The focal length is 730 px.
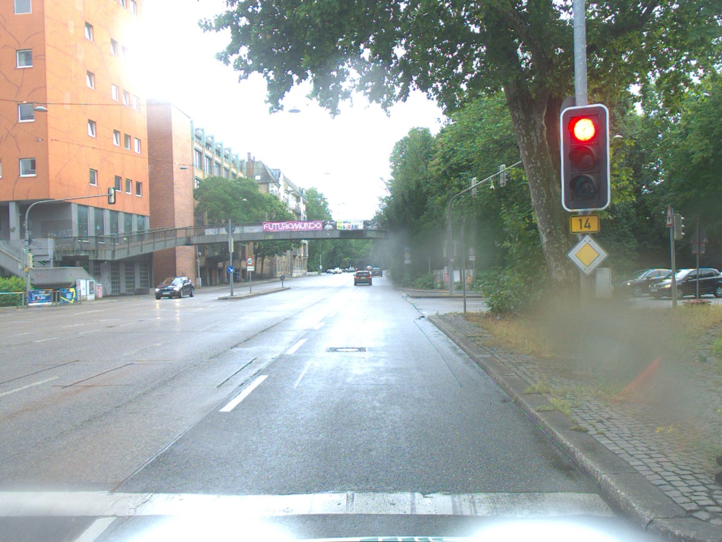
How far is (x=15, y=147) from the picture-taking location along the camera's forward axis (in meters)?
56.2

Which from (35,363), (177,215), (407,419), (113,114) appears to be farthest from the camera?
(177,215)

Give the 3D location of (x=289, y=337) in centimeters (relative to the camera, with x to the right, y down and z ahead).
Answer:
(-170, 151, 1739)

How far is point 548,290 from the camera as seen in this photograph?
72.5 feet

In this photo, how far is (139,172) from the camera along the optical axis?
70.7 m

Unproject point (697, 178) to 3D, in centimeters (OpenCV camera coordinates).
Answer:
(2773, -727, 5934)

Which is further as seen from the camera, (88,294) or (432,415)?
(88,294)

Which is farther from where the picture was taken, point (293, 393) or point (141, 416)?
point (293, 393)

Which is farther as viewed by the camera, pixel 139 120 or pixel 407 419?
pixel 139 120

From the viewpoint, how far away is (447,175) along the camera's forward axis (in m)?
68.8

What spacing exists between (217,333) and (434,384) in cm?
1056

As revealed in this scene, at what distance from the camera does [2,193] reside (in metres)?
56.3

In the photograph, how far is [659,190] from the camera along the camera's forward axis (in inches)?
2534

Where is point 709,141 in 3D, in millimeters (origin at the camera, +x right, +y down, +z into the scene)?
(27180, -9613, 56130)

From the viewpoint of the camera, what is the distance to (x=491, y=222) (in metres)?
60.3

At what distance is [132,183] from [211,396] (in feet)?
210

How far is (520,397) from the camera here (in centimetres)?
860

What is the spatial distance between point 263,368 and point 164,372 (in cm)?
152

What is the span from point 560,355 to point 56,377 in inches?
307

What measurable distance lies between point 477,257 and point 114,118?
3537 cm

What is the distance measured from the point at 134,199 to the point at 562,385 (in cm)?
6583

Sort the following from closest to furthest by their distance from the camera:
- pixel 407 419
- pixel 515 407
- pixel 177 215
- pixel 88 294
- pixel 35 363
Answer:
pixel 407 419 < pixel 515 407 < pixel 35 363 < pixel 88 294 < pixel 177 215

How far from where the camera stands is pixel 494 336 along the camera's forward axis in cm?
1422
